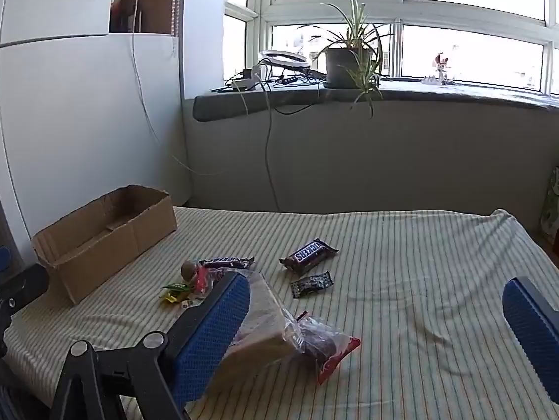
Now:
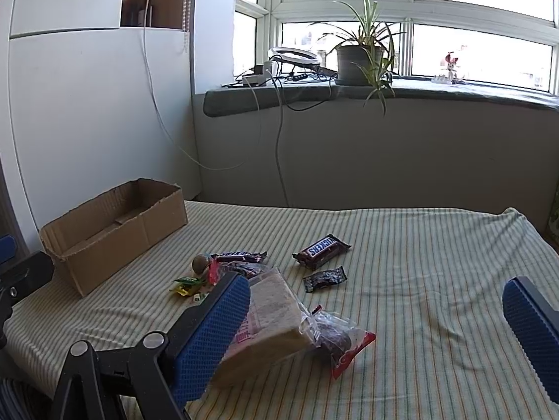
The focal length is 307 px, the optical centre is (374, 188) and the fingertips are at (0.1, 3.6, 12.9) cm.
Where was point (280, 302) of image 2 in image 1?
[264, 309]
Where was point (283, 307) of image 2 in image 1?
[267, 313]
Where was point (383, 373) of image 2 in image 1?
[368, 378]
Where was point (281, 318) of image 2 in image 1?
[265, 324]
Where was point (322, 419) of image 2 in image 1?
out of view
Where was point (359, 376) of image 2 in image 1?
[344, 381]
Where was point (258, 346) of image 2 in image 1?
[243, 352]
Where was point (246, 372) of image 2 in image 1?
[233, 378]
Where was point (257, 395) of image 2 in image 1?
[244, 400]
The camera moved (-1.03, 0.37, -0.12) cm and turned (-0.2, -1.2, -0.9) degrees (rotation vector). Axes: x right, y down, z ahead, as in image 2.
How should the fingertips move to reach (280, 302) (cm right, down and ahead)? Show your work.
Match in image 1: (264, 309)
Lens distortion: too large to triangulate
Depth: about 23.8 cm
Right of the camera: about -7.9 cm
Down from the camera: about 9.6 cm
From the fingertips = (right, down, depth) - fingertips = (-7.9, 9.6, 23.8) - (0.1, 3.6, 12.9) = (-8.0, 6.0, 10.9) cm
Is that point where the fingertips would close? no
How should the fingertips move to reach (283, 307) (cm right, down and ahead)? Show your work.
Match in image 1: (267, 313)
Lens distortion: too large to triangulate
Depth: about 23.4 cm
Right of the camera: about -7.5 cm
Down from the camera: about 9.8 cm
From the fingertips = (right, down, depth) - fingertips = (-7.5, 9.8, 23.4) - (0.1, 3.6, 12.9) = (-7.6, 6.2, 10.5) cm
Is that point where the fingertips would close? no
